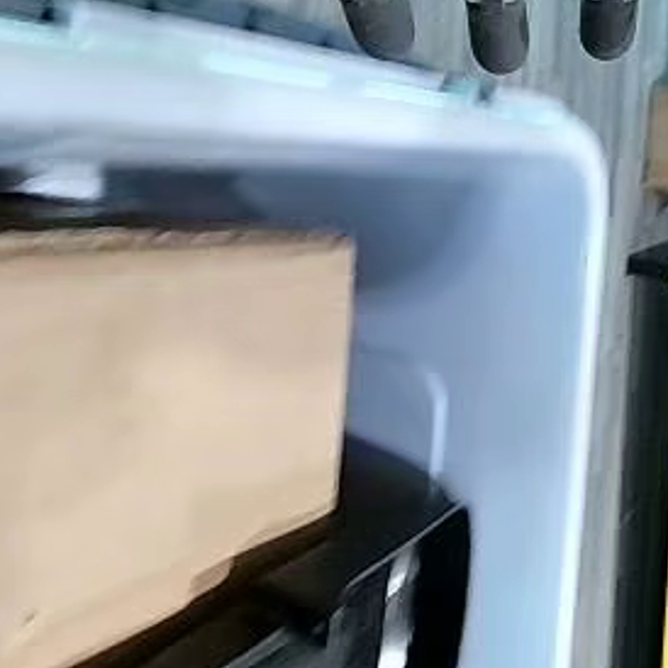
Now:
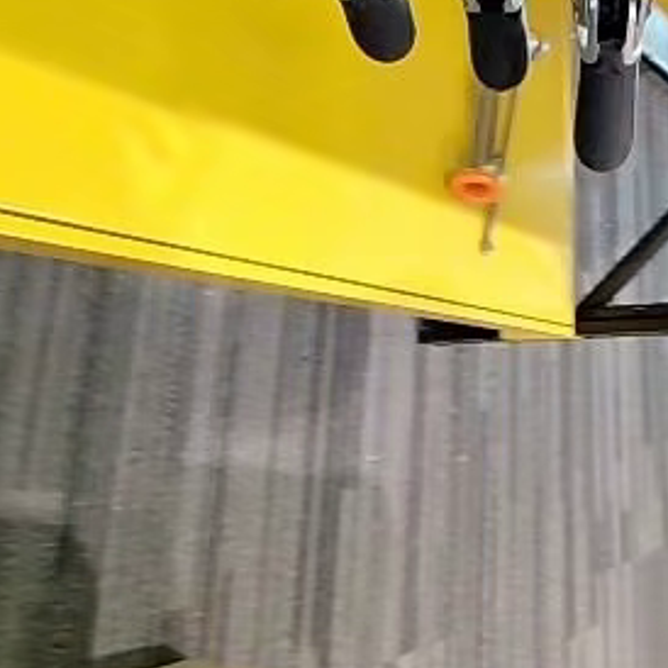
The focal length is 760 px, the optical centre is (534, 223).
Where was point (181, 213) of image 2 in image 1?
out of view
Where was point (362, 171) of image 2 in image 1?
out of view
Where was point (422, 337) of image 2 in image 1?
out of view
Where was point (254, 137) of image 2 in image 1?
out of view
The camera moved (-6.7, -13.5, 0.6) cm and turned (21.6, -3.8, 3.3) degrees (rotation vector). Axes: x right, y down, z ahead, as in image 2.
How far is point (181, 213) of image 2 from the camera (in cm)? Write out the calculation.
In image 1: out of view, so can't triangulate
Estimated depth ≈ 42.2 cm
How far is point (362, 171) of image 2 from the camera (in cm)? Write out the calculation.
In image 1: out of view, so can't triangulate
Estimated depth ≈ 54.1 cm
